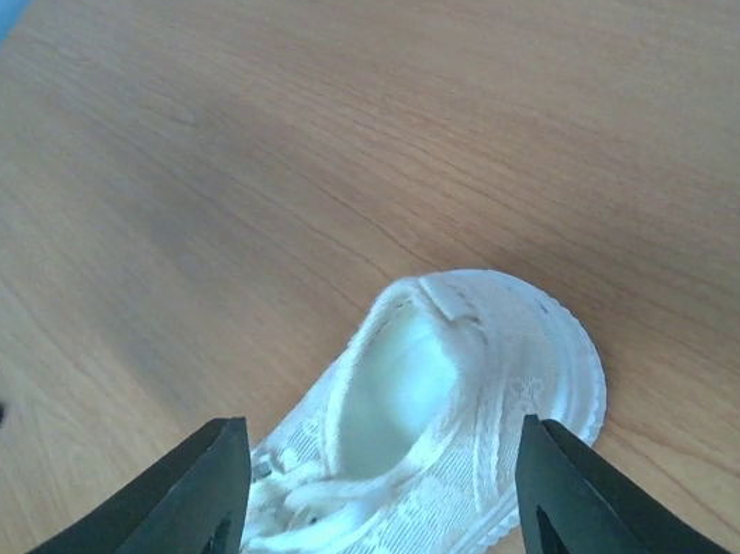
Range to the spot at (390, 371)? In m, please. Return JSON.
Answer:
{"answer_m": 0.166}
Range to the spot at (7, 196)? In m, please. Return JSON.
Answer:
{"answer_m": 0.428}
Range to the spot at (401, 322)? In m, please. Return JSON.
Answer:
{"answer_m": 0.168}
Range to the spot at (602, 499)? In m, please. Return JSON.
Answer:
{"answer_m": 0.064}
